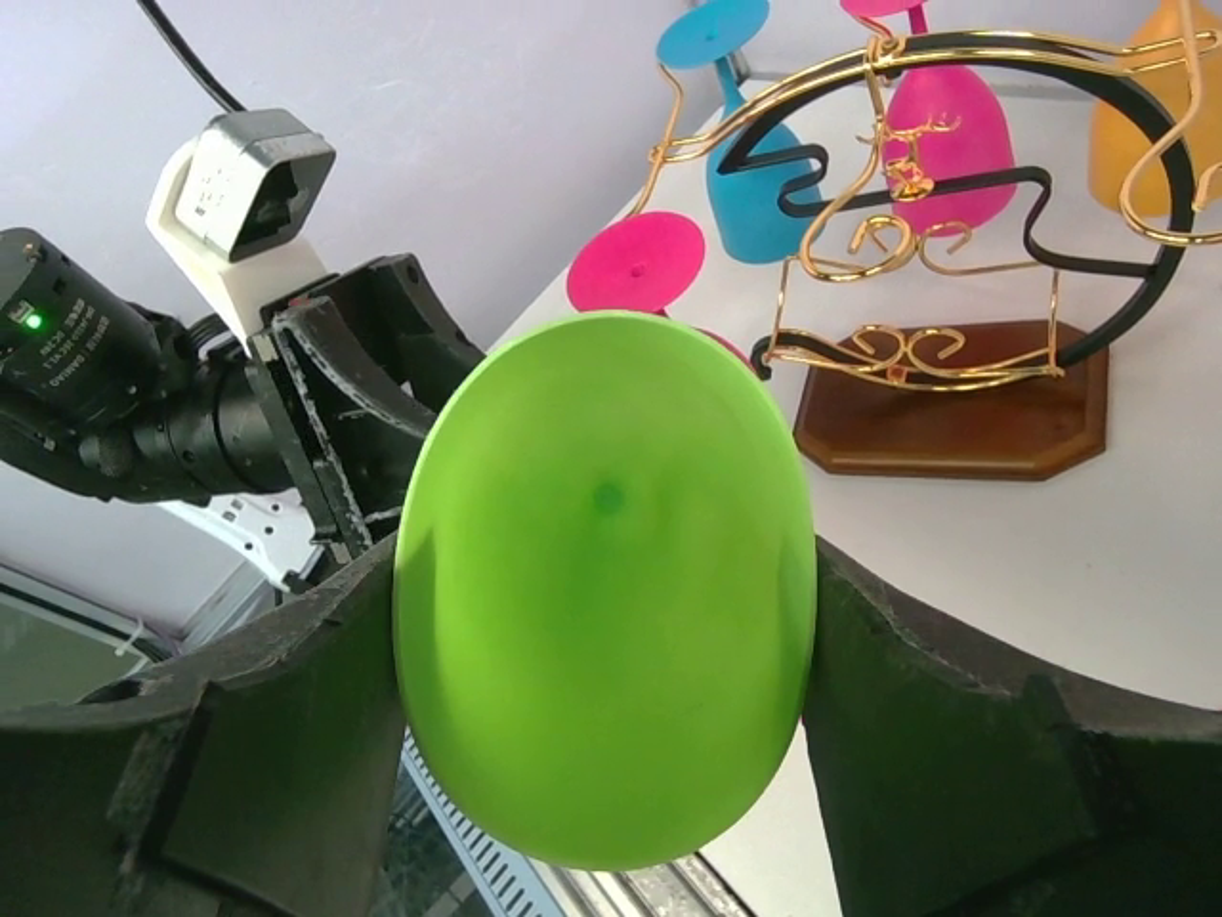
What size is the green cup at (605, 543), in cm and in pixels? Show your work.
Actual span ≈ 8.7 cm
Opposite edges: (596, 867), (613, 311)
Span in pixels = sqrt((613 - 596)^2 + (867 - 311)^2) = 556 px
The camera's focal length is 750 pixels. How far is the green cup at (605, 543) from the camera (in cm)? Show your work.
Distance from the camera = focal length * actual span / span in pixels = 750 * 8.7 / 556 = 11.7 cm
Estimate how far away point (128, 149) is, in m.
0.664
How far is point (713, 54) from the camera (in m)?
0.457
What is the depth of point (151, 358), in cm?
28.7
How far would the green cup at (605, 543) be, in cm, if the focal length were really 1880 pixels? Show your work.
Distance from the camera = focal length * actual span / span in pixels = 1880 * 8.7 / 556 = 29.4 cm
